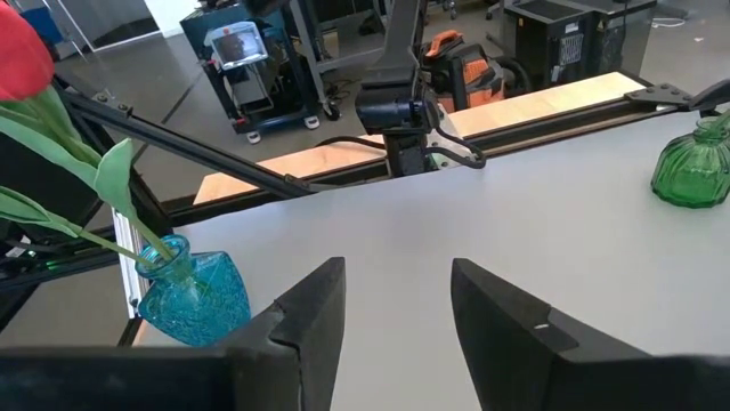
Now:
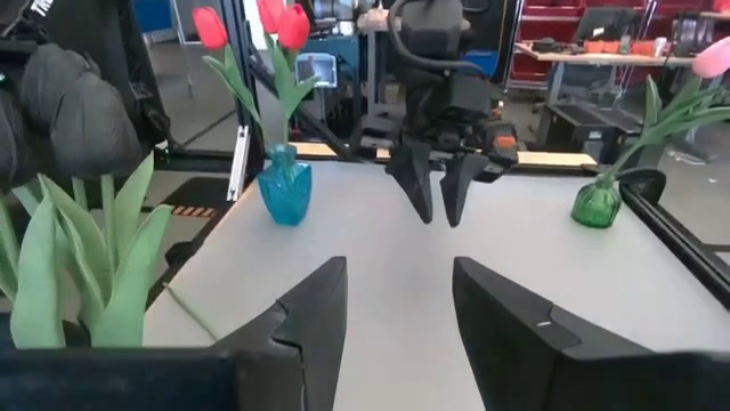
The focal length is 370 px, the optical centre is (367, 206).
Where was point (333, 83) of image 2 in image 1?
[263, 53]
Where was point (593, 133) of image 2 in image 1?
[569, 26]
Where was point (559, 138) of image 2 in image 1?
[532, 43]
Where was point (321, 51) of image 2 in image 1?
[234, 21]
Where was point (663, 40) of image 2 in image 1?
out of view
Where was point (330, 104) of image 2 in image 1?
[268, 78]
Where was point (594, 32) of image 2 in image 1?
out of view
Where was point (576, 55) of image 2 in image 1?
out of view
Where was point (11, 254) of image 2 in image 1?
out of view
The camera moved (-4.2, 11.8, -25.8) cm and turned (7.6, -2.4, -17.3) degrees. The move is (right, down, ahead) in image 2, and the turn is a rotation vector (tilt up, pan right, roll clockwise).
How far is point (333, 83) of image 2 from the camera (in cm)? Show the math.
Match in image 1: (263, 53)
Lens distortion: small
With the camera's turn undone = (263, 53) rotated by (-7.6, 2.4, 17.3) degrees = (324, 88)
Shift in x = 324 - 333 = -9 px, too small to triangulate
Depth ≈ 271.6 cm
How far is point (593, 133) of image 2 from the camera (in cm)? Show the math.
Match in image 1: (569, 26)
Lens distortion: small
With the camera's turn undone = (569, 26) rotated by (-7.6, 2.4, 17.3) degrees = (617, 147)
Shift in x = 617 - 593 = 24 px
Pixels from centre = 617 - 367 = 250 px
Depth = (focal length × move right - pixels from centre × move ahead) / shift = (370 × (-4.2) - 250 × (-25.8)) / 24 = (-1554 - (-6450)) / 24 = 4896 / 24 = 204.0 cm
